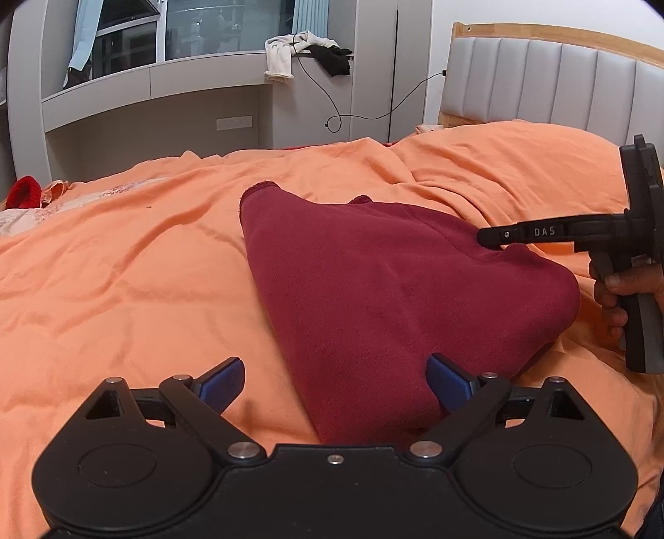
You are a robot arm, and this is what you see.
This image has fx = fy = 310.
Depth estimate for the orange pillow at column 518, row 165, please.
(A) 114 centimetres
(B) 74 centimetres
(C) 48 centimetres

C

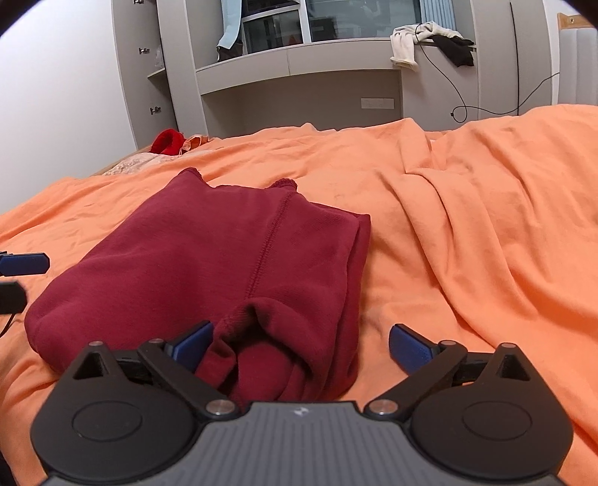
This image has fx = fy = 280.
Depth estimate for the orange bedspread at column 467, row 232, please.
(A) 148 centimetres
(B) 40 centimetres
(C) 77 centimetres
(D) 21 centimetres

D

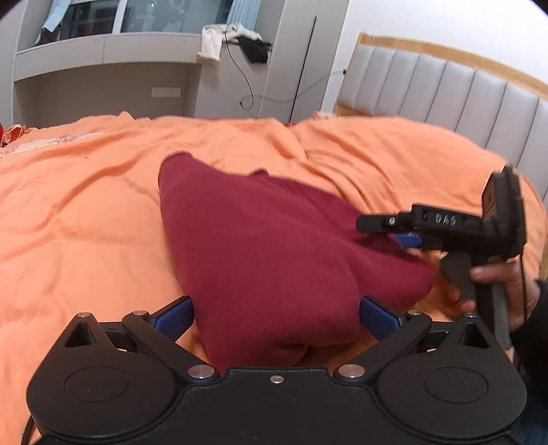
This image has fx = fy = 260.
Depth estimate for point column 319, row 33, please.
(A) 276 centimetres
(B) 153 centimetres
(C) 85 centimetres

B

